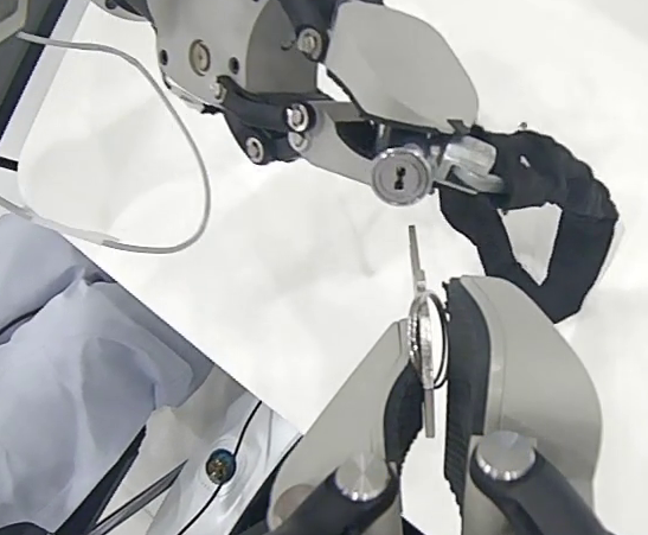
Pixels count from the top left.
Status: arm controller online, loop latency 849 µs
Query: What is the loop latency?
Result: 849 µs
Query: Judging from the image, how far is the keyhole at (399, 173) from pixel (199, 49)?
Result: 9.6 centimeters or so.
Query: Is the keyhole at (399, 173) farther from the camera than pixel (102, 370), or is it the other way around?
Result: That's pixel (102, 370).
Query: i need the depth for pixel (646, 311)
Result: 34.5 centimeters.
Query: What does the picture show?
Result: Two robot grippers work above a white surface, one holding a key on a ring and the other holding a lock with a black loop.
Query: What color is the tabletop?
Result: White
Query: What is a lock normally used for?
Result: It keeps something secured so that only someone with the key can open it.
